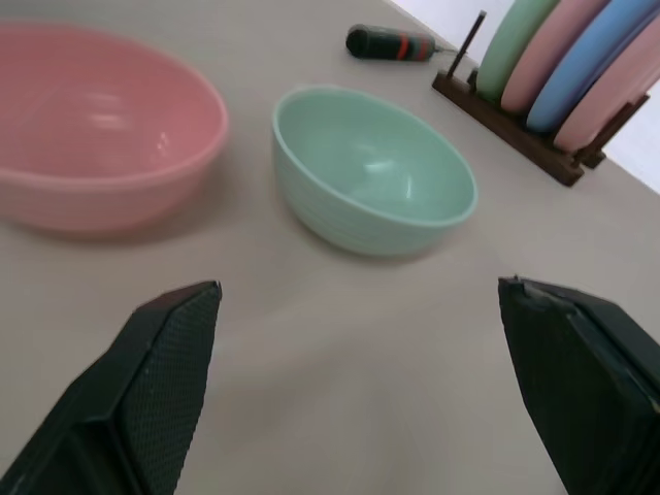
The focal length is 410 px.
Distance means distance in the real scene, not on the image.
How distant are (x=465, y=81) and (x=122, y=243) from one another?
50.5cm

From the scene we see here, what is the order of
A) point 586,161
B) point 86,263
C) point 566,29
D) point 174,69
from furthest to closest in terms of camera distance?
point 586,161
point 566,29
point 174,69
point 86,263

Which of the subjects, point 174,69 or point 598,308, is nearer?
point 598,308

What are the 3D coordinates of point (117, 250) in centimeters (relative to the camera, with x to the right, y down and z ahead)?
(-9.9, 0.1, 19.4)

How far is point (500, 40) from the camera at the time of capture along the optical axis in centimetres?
42.7

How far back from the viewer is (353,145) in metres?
0.289

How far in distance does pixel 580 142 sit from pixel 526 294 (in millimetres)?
432

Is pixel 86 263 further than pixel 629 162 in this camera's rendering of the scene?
No

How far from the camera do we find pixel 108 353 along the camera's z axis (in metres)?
0.065

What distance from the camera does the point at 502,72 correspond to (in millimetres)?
442

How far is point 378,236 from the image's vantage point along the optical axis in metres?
0.212

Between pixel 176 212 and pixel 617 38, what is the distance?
41.2 cm

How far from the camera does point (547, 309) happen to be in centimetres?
7.6

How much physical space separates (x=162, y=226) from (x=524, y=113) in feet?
1.397

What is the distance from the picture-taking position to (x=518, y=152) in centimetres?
47.2

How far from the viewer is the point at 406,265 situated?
263 millimetres

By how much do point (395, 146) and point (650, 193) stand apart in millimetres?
444

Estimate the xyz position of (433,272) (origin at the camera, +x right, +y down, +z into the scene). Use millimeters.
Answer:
(72, 16, 267)

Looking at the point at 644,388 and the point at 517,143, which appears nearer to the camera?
the point at 644,388

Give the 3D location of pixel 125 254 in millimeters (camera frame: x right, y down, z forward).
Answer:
(-95, 3, 194)

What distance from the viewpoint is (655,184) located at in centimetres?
53.8

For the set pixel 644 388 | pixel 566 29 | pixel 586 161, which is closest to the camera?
pixel 644 388

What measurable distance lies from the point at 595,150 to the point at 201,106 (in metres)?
0.425
